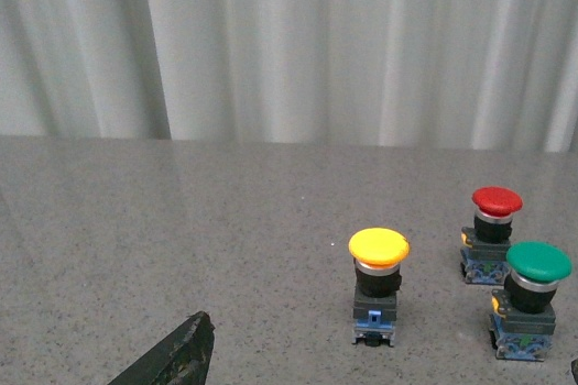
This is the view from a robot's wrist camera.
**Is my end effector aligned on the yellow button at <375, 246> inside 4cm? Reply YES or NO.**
NO.

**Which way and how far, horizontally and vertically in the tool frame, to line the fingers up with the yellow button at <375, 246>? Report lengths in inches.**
Right 0.3in, then down 3.2in.

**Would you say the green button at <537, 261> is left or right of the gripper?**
Right.

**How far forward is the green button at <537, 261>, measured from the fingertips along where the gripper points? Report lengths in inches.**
About 5.6in.

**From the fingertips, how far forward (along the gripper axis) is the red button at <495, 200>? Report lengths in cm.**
About 22.5cm.

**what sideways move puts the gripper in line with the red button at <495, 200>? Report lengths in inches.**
Right 4.1in.

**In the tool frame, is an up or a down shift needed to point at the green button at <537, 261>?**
Down.

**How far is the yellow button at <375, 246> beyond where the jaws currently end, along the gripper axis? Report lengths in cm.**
About 16.0cm.

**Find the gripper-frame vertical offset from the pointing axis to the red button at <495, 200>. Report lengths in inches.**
Down 3.2in.

